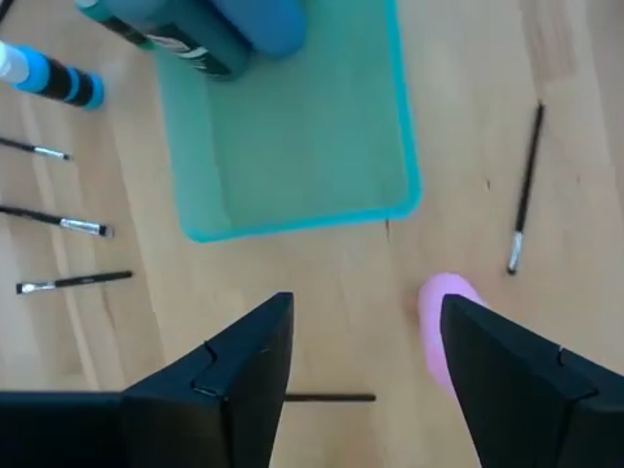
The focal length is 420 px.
what depth is point (90, 40) at
a) 16.0 inches b) 7.8 inches c) 3.8 inches d) 32.9 inches
a)
Quick sanity check: point (601, 234) more than 6 inches out from the camera?
a) No b) Yes
b)
How far is point (203, 122) from me, looking through this camera?
a) 8.8 inches b) 2.9 inches c) 5.0 inches d) 15.4 inches
d)
Depth-wise, which is further back, point (156, 174) or point (557, 228)?
a) point (156, 174) b) point (557, 228)
a)
Calculate the distance from point (90, 40) to point (601, 234).
a) 31.9 inches b) 11.6 inches c) 52.8 inches d) 19.2 inches
d)
Determine the distance from point (156, 174) to point (557, 228).
a) 14.1 inches b) 29.1 inches c) 20.3 inches d) 9.8 inches
a)
How far is point (226, 358) from me, looking through this camera?
a) 5.4 inches b) 1.4 inches c) 2.8 inches
c)
Range to point (546, 51)?
a) 6.9 inches b) 24.4 inches c) 12.9 inches d) 46.1 inches
c)
